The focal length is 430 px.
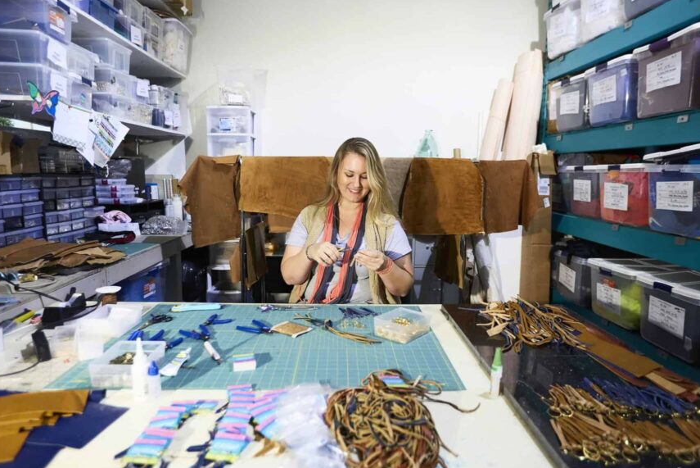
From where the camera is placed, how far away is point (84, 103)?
2365 millimetres

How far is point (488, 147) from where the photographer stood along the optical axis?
346cm

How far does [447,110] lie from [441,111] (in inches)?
2.0

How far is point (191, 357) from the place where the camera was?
4.15ft

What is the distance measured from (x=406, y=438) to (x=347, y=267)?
4.25 ft

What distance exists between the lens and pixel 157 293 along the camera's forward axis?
2916mm

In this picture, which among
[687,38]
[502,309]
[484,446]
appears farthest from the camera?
[687,38]

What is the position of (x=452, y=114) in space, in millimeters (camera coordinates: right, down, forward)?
(897, -1042, 3740)

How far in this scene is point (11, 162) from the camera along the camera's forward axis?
2.18m

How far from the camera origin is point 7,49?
1.98 metres

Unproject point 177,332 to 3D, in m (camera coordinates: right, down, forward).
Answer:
(-0.58, 0.33, 1.44)

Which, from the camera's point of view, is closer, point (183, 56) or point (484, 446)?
point (484, 446)

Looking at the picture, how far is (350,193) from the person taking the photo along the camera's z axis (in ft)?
7.30

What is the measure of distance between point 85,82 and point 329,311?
1.87 m

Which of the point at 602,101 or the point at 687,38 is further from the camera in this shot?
the point at 602,101

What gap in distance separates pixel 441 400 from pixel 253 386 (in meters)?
0.48

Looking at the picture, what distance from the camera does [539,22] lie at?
3651mm

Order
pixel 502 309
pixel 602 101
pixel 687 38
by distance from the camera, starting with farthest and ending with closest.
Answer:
pixel 602 101, pixel 687 38, pixel 502 309

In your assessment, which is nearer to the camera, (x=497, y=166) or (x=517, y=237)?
(x=497, y=166)

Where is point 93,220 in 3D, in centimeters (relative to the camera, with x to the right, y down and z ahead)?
(-176, -9, 297)

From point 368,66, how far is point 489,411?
3293mm

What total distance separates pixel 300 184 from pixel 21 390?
1811 mm

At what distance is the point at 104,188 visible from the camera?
3.07 meters
